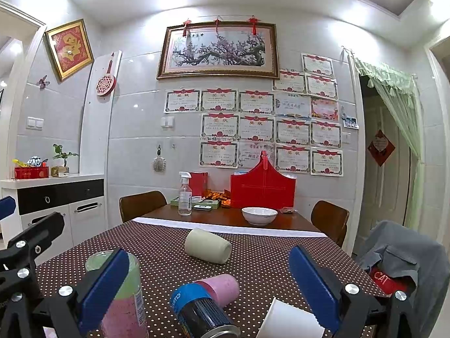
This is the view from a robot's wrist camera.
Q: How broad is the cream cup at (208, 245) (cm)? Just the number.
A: 7.4
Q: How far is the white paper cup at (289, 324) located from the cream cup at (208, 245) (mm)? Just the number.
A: 306
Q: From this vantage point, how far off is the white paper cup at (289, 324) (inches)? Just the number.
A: 8.1
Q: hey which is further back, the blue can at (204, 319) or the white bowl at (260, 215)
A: white bowl
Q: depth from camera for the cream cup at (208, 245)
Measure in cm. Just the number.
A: 48.9
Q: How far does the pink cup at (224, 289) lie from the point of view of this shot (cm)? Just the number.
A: 30.6
